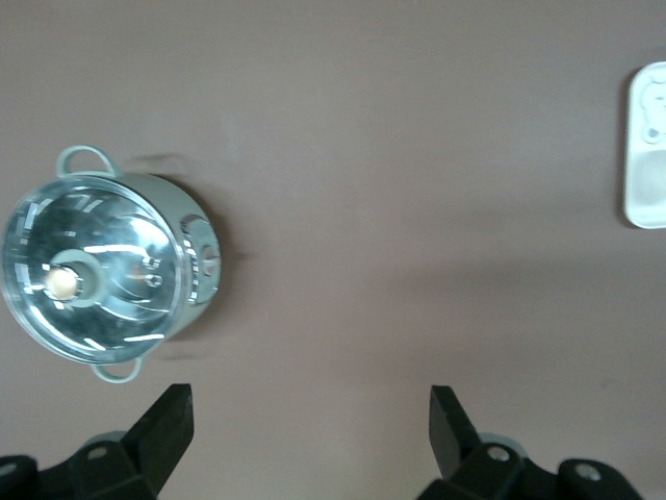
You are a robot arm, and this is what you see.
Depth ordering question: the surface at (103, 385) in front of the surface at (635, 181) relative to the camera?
No.
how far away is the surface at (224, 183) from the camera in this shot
606mm.
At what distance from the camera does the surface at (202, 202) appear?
613mm.
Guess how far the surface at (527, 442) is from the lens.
644mm.
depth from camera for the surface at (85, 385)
679mm.
